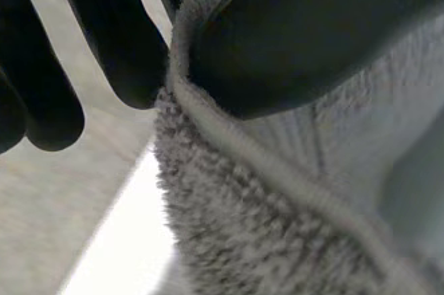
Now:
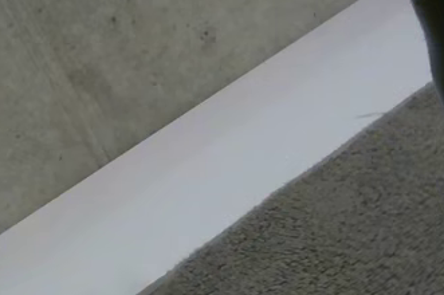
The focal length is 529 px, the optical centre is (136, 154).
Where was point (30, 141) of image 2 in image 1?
[67, 171]
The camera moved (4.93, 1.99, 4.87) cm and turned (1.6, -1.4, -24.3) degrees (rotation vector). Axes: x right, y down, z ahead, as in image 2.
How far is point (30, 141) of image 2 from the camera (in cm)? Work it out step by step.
Same point in image 1: (67, 171)
Lens distortion: small
Without the rotation = (67, 171) rotated by (-1.6, 1.4, 24.3) degrees = (76, 158)
Shift in x = 76 - 30 = 46 px
Pixels from centre = 76 - 136 = -60 px
Depth = (focal length × move right - pixels from centre × move ahead) / shift = (529 × 4.93 - (-60) × 4.87) / 46 = (2607.97 - (-292.2)) / 46 = 2900.17 / 46 = 63.0 cm
